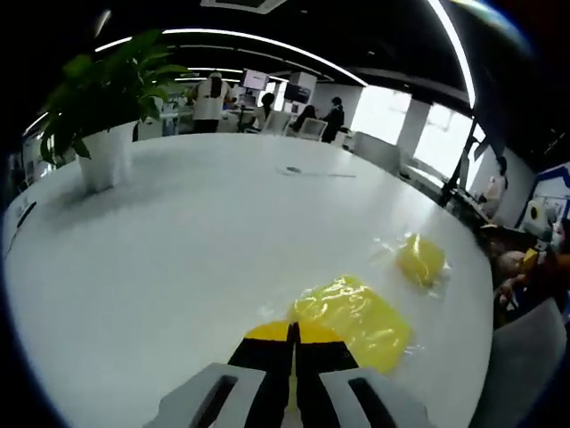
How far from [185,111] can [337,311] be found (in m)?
3.140

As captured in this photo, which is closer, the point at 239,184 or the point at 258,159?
the point at 239,184

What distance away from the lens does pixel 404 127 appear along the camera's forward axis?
12.175ft

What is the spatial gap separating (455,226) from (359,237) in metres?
0.563

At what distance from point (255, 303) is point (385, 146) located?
5.445 ft

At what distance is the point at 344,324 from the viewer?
115 mm

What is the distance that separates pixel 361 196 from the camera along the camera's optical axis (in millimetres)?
447

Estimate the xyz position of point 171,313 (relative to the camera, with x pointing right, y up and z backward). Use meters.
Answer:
(-0.105, -0.068, -0.125)

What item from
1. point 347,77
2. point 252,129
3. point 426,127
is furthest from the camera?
point 347,77

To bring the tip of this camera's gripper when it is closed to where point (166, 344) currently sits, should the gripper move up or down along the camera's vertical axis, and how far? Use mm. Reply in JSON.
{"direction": "down", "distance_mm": 36}

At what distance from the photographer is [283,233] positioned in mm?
253

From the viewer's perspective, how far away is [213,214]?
0.820 ft

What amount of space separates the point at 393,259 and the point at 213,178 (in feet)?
1.179

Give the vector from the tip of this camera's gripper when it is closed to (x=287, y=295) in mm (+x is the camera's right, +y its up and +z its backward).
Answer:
(-5, -10, -51)

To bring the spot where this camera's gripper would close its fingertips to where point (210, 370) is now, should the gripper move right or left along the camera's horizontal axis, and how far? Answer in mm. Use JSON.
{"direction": "left", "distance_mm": 28}

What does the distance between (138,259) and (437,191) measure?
2.361m

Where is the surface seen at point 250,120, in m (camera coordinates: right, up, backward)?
(-0.673, 1.712, -2.467)

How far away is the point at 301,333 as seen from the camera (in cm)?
8.6

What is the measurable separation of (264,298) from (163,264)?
113mm

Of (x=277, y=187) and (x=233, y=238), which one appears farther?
(x=277, y=187)

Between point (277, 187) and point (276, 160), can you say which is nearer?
point (277, 187)

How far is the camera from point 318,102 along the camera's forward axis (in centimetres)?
525.5

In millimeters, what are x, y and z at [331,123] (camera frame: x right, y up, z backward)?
(707, 2093, -3135)

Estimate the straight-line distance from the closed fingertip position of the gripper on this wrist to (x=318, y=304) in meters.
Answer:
0.019

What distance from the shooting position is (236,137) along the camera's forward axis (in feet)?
2.413

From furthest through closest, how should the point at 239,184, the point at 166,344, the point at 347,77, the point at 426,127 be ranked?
the point at 347,77
the point at 426,127
the point at 239,184
the point at 166,344

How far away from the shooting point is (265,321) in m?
0.147
